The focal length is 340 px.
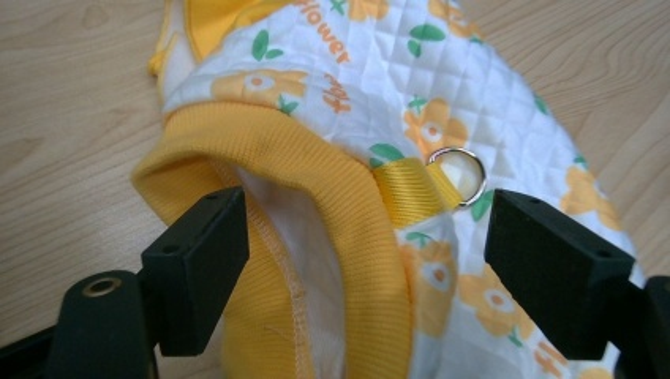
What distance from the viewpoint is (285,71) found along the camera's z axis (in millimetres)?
115

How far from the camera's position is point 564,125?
0.575ft

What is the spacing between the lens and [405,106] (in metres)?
0.146

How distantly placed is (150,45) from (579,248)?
184mm

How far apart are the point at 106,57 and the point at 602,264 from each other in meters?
0.195

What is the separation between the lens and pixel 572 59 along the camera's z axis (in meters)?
0.194

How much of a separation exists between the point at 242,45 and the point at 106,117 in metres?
0.070

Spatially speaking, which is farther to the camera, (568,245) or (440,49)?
(440,49)

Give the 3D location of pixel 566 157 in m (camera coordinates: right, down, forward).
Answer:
(0.090, -0.013, 0.133)

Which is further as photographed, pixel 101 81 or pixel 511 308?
pixel 101 81

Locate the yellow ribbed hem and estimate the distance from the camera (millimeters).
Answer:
[340,206], 96 millimeters

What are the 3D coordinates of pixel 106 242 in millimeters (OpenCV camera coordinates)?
(-85, 20, 127)

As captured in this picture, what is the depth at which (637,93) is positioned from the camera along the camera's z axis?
0.190m

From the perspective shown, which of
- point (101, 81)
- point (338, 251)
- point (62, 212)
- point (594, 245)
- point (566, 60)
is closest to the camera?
point (594, 245)

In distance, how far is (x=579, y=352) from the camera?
0.066 m

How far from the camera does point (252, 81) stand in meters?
0.110

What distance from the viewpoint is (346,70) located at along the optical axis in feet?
0.452

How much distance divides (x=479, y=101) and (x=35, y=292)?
0.177m

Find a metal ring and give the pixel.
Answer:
(460, 171)
